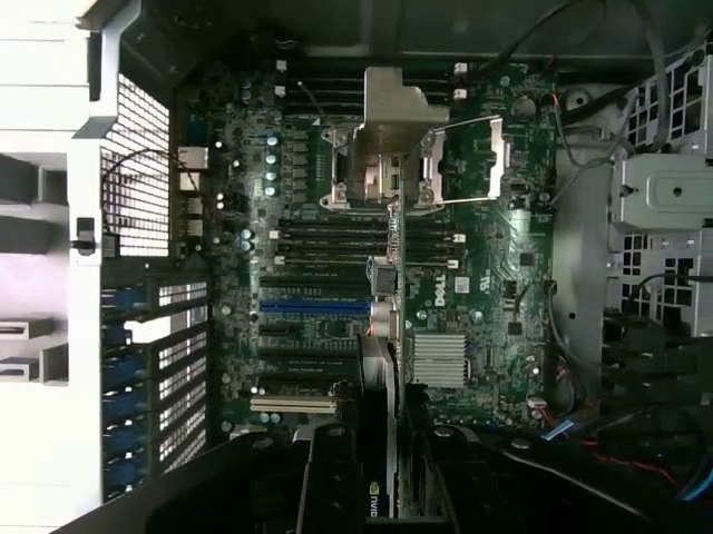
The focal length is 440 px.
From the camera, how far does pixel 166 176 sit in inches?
12.94

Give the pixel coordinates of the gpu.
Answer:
(378, 498)

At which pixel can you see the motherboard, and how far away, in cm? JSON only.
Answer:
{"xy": [501, 279], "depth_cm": 36.6}

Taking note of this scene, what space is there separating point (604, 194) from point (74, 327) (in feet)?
1.324

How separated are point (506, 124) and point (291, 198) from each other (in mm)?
189

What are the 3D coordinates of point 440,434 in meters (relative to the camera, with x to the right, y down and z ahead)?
(0.021, 0.040, 0.108)

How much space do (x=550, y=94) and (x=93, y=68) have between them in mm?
329

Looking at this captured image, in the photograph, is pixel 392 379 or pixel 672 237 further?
pixel 672 237

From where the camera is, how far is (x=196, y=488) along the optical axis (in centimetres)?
8.2

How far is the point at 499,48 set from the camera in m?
0.345

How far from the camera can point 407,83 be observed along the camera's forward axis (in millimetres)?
361

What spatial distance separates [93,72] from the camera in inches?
9.27

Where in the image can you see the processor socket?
[401, 156]

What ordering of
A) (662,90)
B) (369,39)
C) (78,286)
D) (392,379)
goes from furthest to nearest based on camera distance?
1. (369,39)
2. (662,90)
3. (78,286)
4. (392,379)

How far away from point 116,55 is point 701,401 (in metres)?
0.416

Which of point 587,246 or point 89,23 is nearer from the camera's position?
point 89,23

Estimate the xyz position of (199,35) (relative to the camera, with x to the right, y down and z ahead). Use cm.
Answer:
(-11.3, -17.3, 31.5)

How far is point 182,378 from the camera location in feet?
1.039

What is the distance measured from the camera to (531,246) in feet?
1.197

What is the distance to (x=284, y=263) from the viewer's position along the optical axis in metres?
0.353
